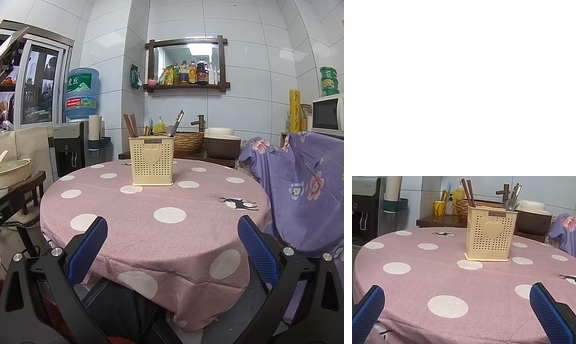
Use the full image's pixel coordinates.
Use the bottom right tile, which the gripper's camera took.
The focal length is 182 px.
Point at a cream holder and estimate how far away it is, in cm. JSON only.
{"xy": [491, 235], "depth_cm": 51.7}
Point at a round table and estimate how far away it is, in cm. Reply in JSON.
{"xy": [426, 280], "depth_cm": 38.6}
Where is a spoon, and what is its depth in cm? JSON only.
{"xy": [510, 204], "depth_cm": 54.3}
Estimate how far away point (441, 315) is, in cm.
27.5
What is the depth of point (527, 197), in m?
1.396
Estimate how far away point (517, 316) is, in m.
0.282
